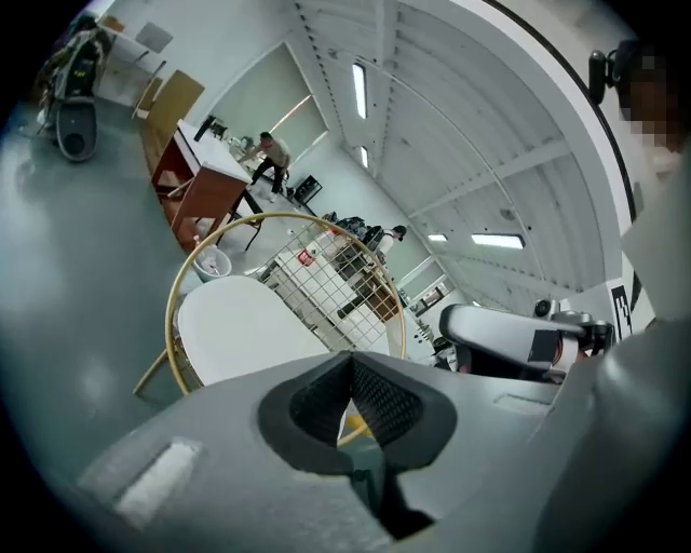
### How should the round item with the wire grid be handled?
Grip it by its rim, gently, without bending the wires.

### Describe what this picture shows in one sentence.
A fisheye view from a robot gripper shows a tilted workshop-like room with a white-seated chair, tables, ceiling lights and a few people.

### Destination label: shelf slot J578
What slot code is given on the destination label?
J578

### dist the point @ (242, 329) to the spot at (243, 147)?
4.39m

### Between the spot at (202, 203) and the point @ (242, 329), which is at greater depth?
the spot at (202, 203)

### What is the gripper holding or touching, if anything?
The gripper appears to be holding the rim of a round, gold-coloured hoop with a wire grid.

